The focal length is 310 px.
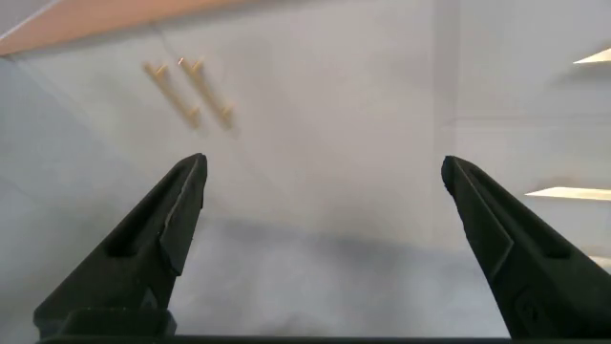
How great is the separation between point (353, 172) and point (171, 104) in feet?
1.259

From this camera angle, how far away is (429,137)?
486mm

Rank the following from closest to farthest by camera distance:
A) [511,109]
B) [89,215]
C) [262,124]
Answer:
1. [511,109]
2. [262,124]
3. [89,215]

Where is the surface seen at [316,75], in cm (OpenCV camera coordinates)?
(1.8, -13.8, 45.1)

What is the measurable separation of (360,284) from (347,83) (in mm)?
607

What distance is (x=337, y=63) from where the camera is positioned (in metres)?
0.426

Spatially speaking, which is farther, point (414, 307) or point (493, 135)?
point (414, 307)

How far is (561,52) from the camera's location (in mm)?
336

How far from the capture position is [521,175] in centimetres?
50.2

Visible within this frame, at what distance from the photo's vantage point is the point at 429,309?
0.771 metres

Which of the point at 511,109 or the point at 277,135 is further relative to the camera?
the point at 277,135

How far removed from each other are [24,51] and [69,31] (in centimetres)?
19.3

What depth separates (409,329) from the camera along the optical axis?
0.752 metres

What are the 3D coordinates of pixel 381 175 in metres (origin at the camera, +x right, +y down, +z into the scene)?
(0.149, 0.009, 0.606)

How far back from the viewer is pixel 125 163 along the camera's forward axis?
880mm

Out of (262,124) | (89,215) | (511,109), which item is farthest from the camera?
(89,215)

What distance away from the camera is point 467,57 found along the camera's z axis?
368 mm

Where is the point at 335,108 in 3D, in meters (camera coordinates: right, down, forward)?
(0.049, -0.098, 0.495)

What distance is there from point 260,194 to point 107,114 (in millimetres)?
405

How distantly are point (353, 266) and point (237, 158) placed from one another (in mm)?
461

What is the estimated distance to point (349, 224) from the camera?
32.35 inches

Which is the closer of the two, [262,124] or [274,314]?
[262,124]

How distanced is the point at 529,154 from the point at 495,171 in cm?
5.7
